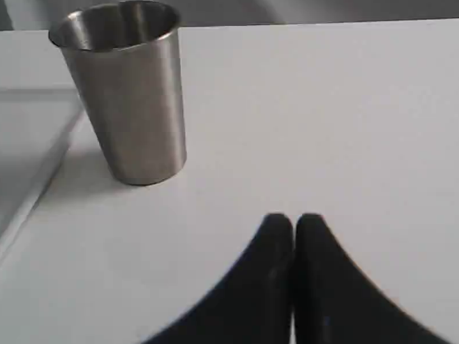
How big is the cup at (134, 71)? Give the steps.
Physical span ≈ 13.6 cm
Edge pixels: (103, 4), (180, 169)
Span in the image = √((180 - 103)² + (169 - 4)²) = 182 px
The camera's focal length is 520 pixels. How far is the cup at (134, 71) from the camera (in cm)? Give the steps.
Depth = focal length × physical span / span in the image = 520 × 13.6 / 182 = 38.9 cm
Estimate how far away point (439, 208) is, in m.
0.382
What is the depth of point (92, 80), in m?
0.335
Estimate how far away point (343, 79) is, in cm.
54.8
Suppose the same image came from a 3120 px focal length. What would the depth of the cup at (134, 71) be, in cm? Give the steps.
Depth = focal length × physical span / span in the image = 3120 × 13.6 / 182 = 233.1 cm
